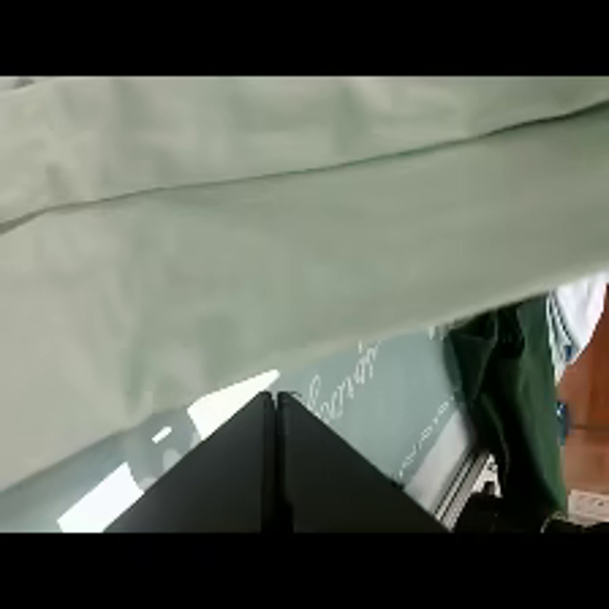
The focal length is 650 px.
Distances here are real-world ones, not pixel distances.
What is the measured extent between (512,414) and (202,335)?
39.1 centimetres

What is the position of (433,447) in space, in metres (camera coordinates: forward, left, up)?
(0.577, -0.133, -0.117)

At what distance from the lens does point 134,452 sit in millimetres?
321

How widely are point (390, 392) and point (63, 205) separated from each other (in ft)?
1.022

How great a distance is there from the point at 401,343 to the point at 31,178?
0.333 m

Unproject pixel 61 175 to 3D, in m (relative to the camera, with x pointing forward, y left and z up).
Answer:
(0.284, 0.097, 0.061)

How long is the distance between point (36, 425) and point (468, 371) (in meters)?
0.425

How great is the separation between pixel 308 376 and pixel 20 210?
22.0cm

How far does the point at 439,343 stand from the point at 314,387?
188 mm

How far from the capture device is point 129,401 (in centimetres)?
31.0

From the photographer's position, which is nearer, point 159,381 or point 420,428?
point 159,381

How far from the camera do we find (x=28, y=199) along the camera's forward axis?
0.900 feet

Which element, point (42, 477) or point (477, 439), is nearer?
point (42, 477)

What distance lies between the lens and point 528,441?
62.8cm

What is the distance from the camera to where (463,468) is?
0.624 metres

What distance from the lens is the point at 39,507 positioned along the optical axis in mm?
282

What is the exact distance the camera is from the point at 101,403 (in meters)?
0.299

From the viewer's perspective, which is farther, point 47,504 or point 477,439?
point 477,439

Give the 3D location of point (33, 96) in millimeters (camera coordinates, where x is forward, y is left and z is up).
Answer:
(272, 104, 91)

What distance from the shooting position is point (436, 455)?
0.583 m

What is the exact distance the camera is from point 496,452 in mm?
647
